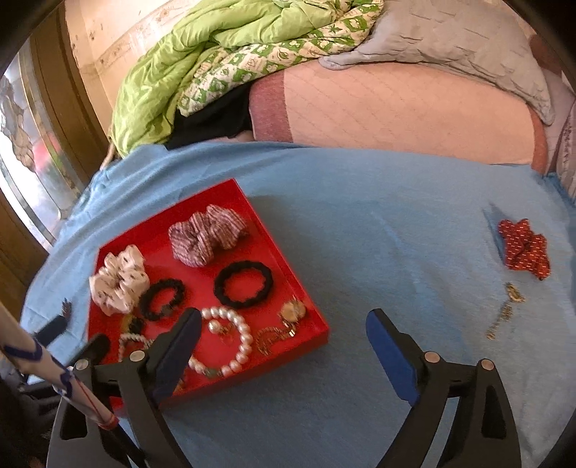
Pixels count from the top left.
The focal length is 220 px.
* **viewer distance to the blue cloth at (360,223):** 0.24 m
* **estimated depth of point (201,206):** 0.29 m
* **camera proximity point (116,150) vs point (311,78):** point (311,78)
